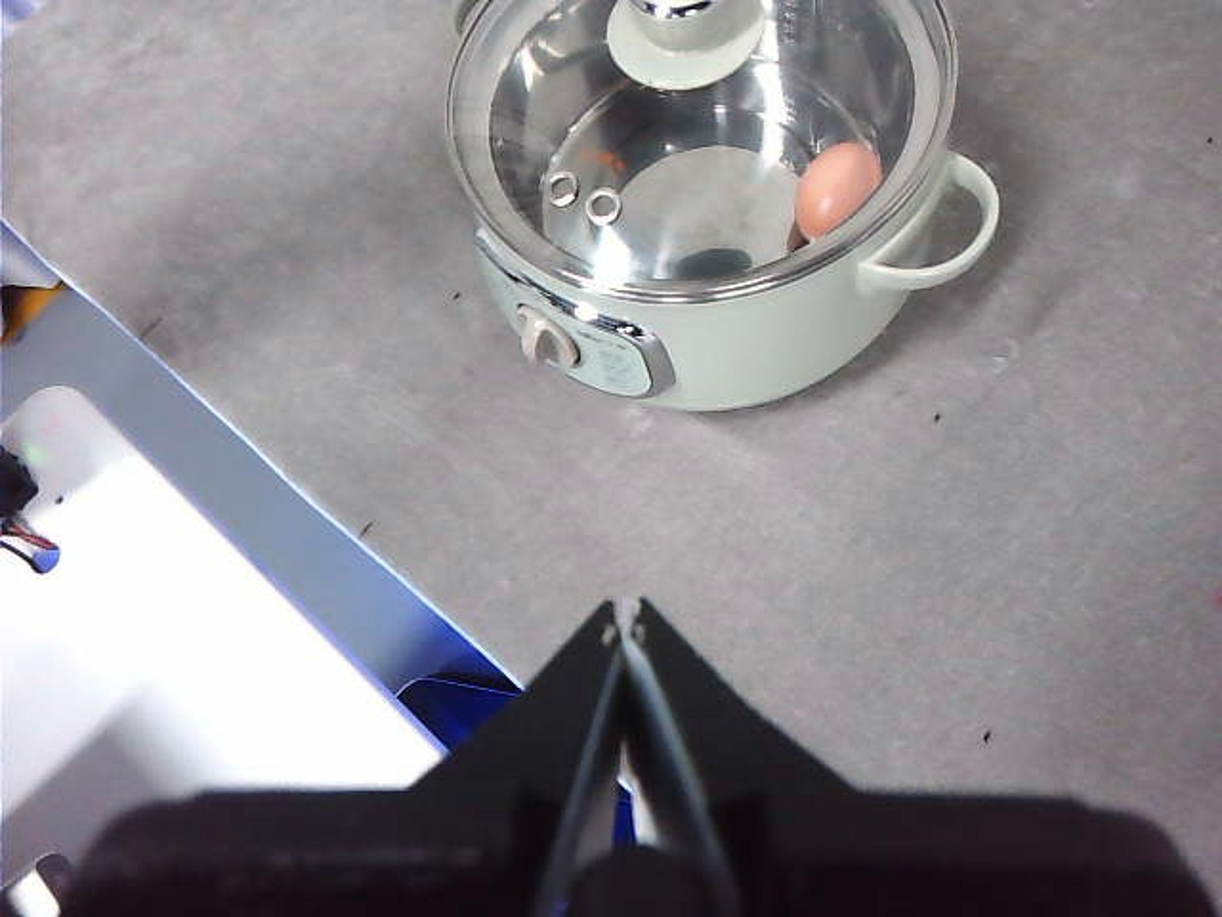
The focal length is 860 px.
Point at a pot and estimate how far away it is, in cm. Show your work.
Location: (764, 344)
Endpoints: (472, 206), (1001, 206)
Size in the image = 1001 - 472 = 529 px
Physical size ≈ 23.9 cm
Distance from the camera = focal length * physical size / size in the image = 860 * 23.9 / 529 = 38.9 cm
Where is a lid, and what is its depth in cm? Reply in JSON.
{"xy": [688, 172], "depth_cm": 53.3}
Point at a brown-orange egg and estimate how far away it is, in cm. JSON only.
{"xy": [839, 188], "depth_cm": 43.6}
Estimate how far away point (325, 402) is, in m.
0.533
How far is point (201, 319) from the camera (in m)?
0.569
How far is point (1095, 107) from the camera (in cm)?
52.8
